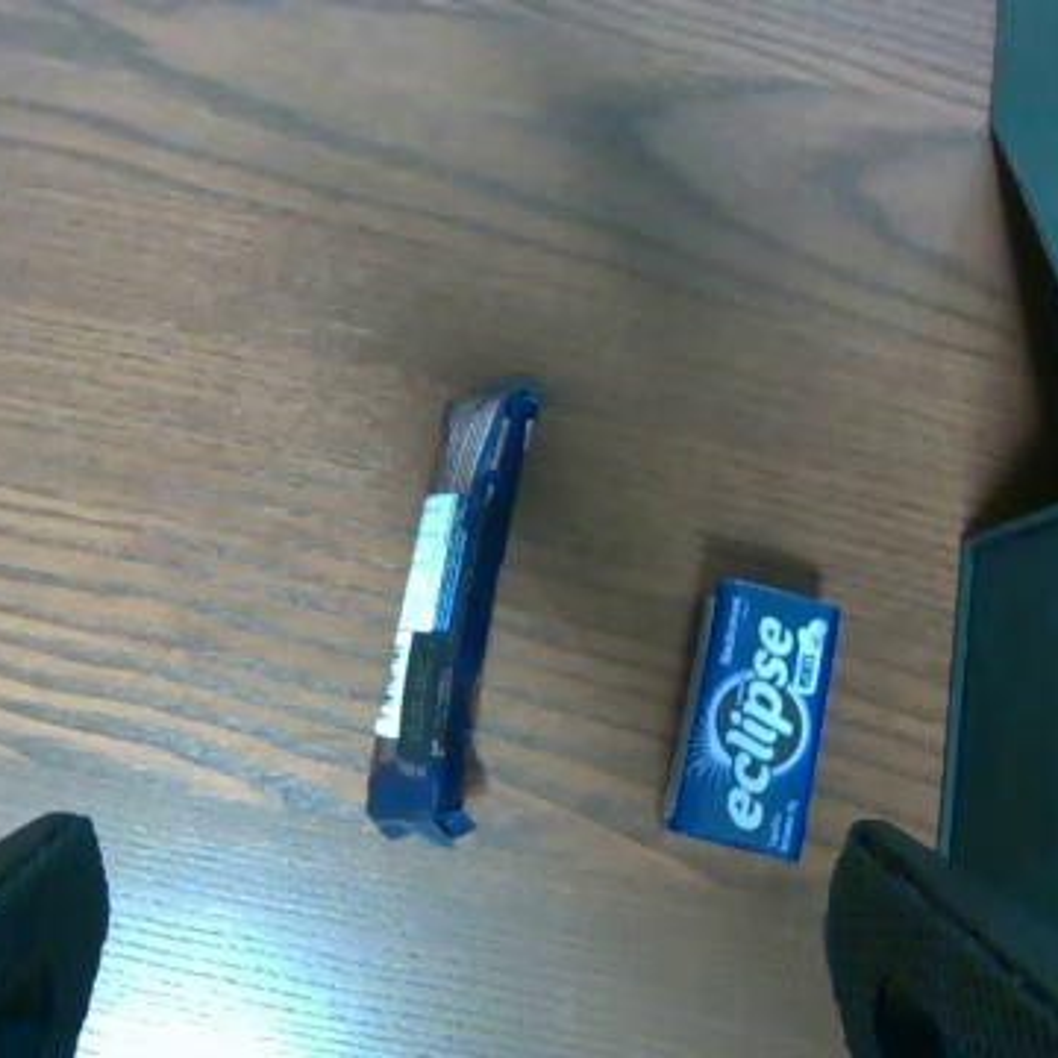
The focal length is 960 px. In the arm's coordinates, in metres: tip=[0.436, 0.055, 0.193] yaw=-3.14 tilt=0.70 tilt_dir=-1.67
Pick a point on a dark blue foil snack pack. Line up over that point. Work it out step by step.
Dark blue foil snack pack: pixel (424, 724)
Where the gripper would land: (398, 799)
Offset right in the image: about 0.006 m
Offset up in the image: about 0.021 m
Image right, in the arm's axes = (cos(yaw), sin(yaw)) = (cos(-3.14), sin(-3.14)) = (-1.000, -0.002)
Image up, in the arm's axes = (-sin(yaw), cos(yaw)) = (0.002, -1.000)
Move = offset right * image right + offset up * image up = 0.006 * (-1.000, -0.002) + 0.021 * (0.002, -1.000) = (-0.006, -0.021) m
New position = tip + move = (0.436, 0.055) + (-0.006, -0.021) = (0.430, 0.034) m
Distance to move = sqrt((-0.006)^2 + (-0.021)^2) = 0.022 m
Lined up to begin with (within 0.02 m)? 0.022 >= 0.02, so no
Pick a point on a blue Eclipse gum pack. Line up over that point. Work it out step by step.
Blue Eclipse gum pack: pixel (742, 777)
Where the gripper would land: (398, 799)
Offset right in the image: about 0.099 m
Offset up in the image: about 0.007 m
Image right, in the arm's axes = (cos(yaw), sin(yaw)) = (cos(-3.14), sin(-3.14)) = (-1.000, -0.002)
Image up, in the arm's axes = (-sin(yaw), cos(yaw)) = (0.002, -1.000)
Move = offset right * image right + offset up * image up = 0.099 * (-1.000, -0.002) + 0.007 * (0.002, -1.000) = (-0.099, -0.007) m
New position = tip + move = (0.436, 0.055) + (-0.099, -0.007) = (0.337, 0.048) m
Distance to move = sqrt((-0.099)^2 + (-0.007)^2) = 0.099 m
Lined up to begin with (within 0.02 m)? 0.099 >= 0.02, so no
